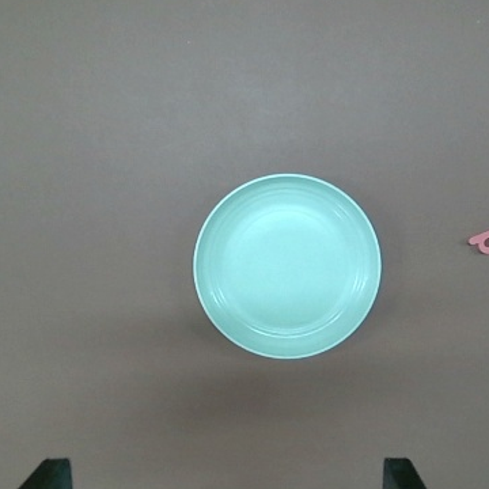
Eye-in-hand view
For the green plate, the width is 7.7 in.
